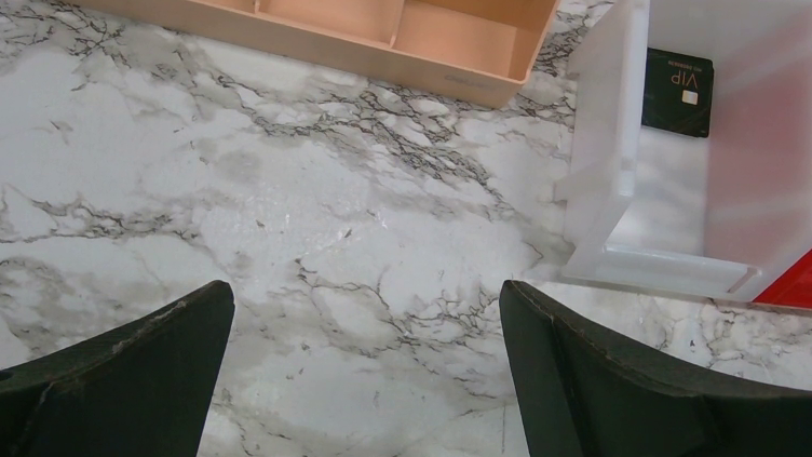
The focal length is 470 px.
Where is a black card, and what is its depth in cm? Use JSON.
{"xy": [680, 75], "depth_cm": 32.4}
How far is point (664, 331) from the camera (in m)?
0.310
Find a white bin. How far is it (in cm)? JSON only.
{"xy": [697, 213], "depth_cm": 31.7}
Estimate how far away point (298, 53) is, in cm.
29.8
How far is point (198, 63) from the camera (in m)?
0.301
